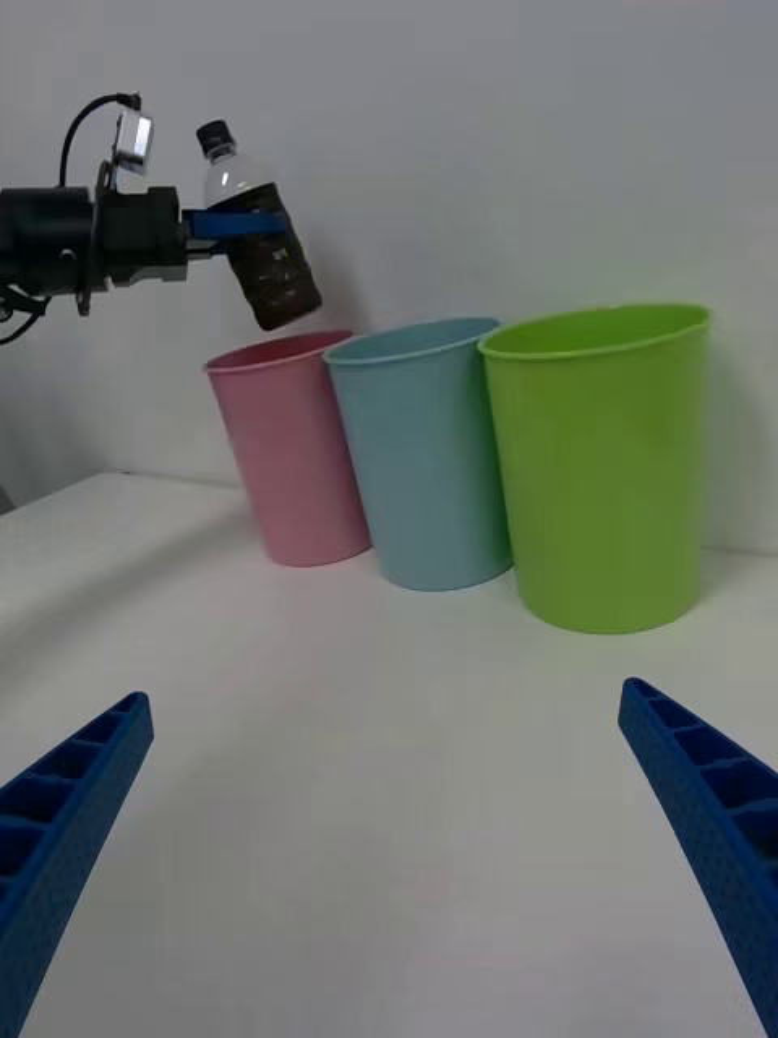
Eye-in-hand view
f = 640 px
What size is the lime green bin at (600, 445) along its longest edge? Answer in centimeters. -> 25
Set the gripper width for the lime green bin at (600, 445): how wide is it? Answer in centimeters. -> 13
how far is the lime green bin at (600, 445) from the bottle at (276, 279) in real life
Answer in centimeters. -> 29
